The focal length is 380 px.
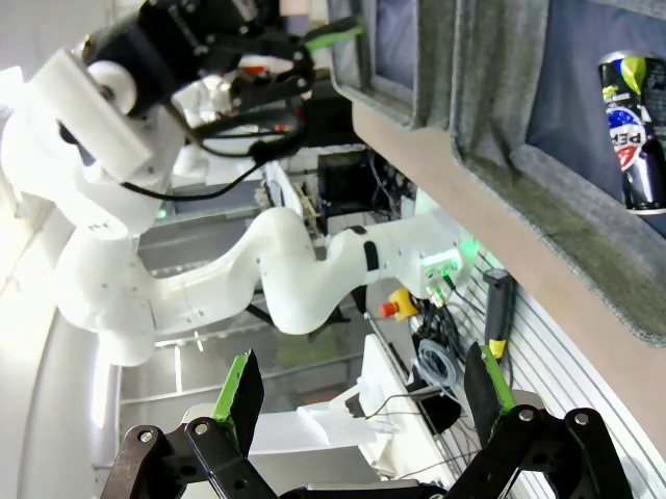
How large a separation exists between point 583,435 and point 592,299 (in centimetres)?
27.7

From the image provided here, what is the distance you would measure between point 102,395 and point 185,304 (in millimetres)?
2721

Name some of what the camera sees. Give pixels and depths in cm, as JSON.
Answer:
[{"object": "crushed dark can", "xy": [637, 131], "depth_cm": 17.9}]

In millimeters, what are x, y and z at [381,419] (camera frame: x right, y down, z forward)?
(142, 453, 1012)

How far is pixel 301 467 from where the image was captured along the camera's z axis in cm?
201.3

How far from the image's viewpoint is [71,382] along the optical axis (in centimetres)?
219.4

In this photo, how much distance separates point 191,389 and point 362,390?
2.305 m

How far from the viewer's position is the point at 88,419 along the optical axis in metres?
2.263

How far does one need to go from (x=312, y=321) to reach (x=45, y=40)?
358.0 centimetres

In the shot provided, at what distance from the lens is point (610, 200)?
0.829ft

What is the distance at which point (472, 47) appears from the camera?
0.970ft

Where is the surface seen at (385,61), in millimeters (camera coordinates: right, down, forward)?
(91, -331, 577)

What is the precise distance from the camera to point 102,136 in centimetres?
16.9

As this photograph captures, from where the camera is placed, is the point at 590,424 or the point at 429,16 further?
the point at 429,16

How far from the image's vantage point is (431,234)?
0.734 m

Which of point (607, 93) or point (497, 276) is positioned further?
point (497, 276)

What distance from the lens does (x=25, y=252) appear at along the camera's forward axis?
75.34 inches

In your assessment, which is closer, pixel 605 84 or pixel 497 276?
pixel 605 84
